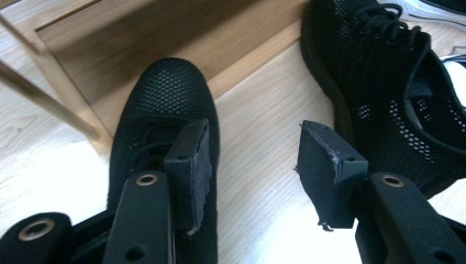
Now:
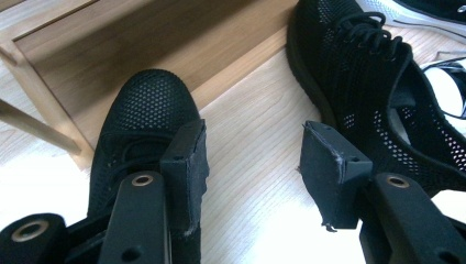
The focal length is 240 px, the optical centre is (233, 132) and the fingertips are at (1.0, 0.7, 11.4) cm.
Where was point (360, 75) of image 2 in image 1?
[376, 66]
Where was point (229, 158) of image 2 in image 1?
[242, 148]
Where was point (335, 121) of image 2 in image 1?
[349, 112]
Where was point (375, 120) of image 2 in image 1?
[391, 109]
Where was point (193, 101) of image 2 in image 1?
[209, 90]
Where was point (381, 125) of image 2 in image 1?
[398, 115]
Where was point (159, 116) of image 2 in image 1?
[178, 102]
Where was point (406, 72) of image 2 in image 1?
[424, 61]
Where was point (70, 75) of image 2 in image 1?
[90, 64]
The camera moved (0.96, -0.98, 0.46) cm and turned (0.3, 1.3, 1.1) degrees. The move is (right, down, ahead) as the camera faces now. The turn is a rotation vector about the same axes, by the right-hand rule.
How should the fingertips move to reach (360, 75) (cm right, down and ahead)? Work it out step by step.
Same point in image 1: (376, 66)
Lens distortion: small
Corrected for the turn = (376, 66) rotated by (-0.3, -1.3, -1.1) degrees = (367, 66)
Disparity in y = 66 − 75 = -9 px, too small to triangulate
Depth by eye ≈ 20.4 cm
Right of the camera = (x − centre x) × depth ÷ focal length = (360 − 233) × 20.4 ÷ 240 = 10.8 cm
Down from the camera = (y − centre y) × depth ÷ focal length = (75 − 132) × 20.4 ÷ 240 = -4.8 cm
Offset = (right, down, depth) − fingertips = (10.8, -4.8, 20.4) − (1.0, 0.7, 11.4) = (9.8, -5.5, 9.0) cm
Between the fingers? no
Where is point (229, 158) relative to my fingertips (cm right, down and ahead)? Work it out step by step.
Same point in image 1: (242, 148)
Lens distortion: small
Corrected for the turn = (242, 148) rotated by (-0.3, -1.3, -1.1) degrees = (237, 149)
Disparity in y = 149 − 158 = -9 px, too small to triangulate
Depth by eye ≈ 25.6 cm
Right of the camera = (x − centre x) × depth ÷ focal length = (229 − 233) × 25.6 ÷ 240 = -0.4 cm
Down from the camera = (y − centre y) × depth ÷ focal length = (158 − 132) × 25.6 ÷ 240 = 2.8 cm
Offset = (right, down, depth) − fingertips = (-0.4, 2.8, 25.6) − (1.0, 0.7, 11.4) = (-1.4, 2.1, 14.2) cm
Between the fingers? no
